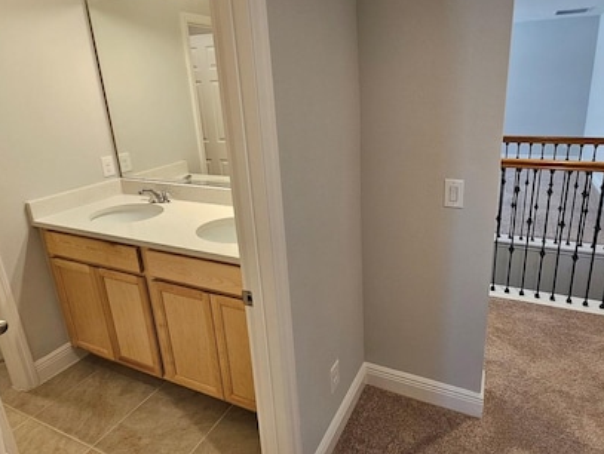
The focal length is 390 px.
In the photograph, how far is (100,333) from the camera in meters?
2.23

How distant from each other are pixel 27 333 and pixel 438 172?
2.25 metres

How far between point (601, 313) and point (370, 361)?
1.68 meters

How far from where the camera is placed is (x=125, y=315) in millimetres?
2060

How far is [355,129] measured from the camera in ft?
5.19

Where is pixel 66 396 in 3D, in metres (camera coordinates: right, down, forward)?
(-1.20, 0.86, 2.24)

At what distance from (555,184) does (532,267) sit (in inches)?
98.9

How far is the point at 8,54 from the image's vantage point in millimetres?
1951

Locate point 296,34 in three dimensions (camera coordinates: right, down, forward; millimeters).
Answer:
(-12, -581, 1131)

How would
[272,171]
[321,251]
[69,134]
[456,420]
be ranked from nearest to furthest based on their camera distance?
[272,171] → [321,251] → [456,420] → [69,134]

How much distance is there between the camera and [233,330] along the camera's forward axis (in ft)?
5.61

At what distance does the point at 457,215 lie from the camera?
1550 millimetres

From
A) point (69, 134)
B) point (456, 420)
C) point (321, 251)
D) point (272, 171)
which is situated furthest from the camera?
point (69, 134)

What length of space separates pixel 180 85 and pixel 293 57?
1314mm

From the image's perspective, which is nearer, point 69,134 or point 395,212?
point 395,212

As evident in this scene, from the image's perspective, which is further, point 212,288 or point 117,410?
point 117,410

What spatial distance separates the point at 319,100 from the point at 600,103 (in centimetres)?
583

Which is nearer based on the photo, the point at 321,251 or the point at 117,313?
the point at 321,251

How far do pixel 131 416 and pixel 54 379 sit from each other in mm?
621

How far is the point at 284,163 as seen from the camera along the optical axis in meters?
1.17

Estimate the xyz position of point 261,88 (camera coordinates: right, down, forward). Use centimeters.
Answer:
(-10, -37, 102)

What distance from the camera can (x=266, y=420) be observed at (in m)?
1.40

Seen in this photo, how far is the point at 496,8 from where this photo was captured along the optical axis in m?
1.23
